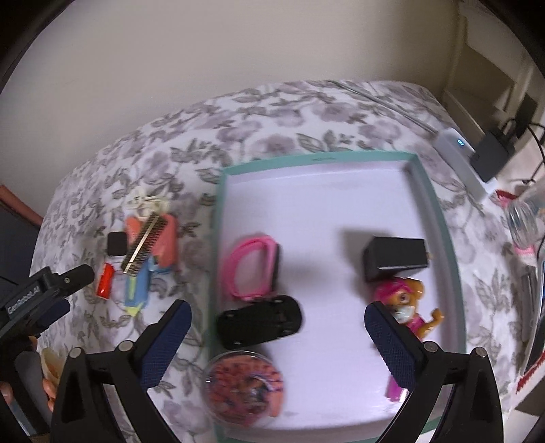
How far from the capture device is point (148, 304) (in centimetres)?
21.5

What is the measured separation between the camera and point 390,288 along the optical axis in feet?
0.47

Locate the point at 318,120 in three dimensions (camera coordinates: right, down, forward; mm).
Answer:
(64, -180, 275)

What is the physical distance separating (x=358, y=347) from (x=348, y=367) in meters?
0.02

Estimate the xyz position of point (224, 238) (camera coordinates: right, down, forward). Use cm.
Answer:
(-5.6, -0.2, 22.5)

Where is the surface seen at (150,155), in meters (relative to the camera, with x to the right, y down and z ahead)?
(-0.237, -0.158, 0.320)

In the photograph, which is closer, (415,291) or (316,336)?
(415,291)

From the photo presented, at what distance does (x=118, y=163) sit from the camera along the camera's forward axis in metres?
0.36

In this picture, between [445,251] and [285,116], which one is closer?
[445,251]

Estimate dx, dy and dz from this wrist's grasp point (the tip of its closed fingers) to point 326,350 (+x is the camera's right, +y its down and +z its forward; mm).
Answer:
(44, 62, 36)

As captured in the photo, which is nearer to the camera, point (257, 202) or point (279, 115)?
point (257, 202)

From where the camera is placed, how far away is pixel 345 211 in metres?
0.21

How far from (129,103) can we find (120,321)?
49.2cm

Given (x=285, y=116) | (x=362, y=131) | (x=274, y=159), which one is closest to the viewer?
(x=274, y=159)

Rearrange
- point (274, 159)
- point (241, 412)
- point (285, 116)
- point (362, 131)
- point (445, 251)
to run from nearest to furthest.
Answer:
point (241, 412) → point (445, 251) → point (274, 159) → point (362, 131) → point (285, 116)

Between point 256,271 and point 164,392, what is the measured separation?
18.7cm

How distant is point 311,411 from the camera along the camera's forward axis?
0.472ft

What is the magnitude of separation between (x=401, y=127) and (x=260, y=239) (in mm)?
276

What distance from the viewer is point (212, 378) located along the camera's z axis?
131 millimetres

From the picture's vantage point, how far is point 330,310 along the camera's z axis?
0.583 feet

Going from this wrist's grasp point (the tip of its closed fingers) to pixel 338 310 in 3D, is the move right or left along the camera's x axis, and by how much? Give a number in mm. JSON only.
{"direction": "right", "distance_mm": 55}

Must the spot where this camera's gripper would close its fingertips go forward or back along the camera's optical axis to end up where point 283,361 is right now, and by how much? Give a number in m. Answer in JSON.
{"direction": "forward", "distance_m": 0.039}

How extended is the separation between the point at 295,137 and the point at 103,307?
0.38m

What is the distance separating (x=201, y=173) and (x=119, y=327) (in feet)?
0.81

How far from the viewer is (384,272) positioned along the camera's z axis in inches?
5.69

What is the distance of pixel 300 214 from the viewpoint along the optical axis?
0.22m

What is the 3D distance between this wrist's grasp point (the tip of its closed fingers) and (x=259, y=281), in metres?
0.07
